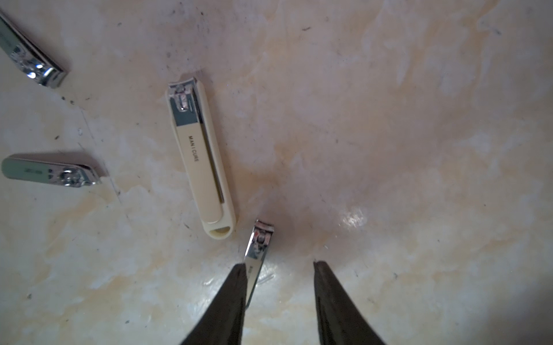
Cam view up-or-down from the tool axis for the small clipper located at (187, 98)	Up
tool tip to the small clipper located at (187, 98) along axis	5 cm
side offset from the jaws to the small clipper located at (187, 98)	5 cm to the left
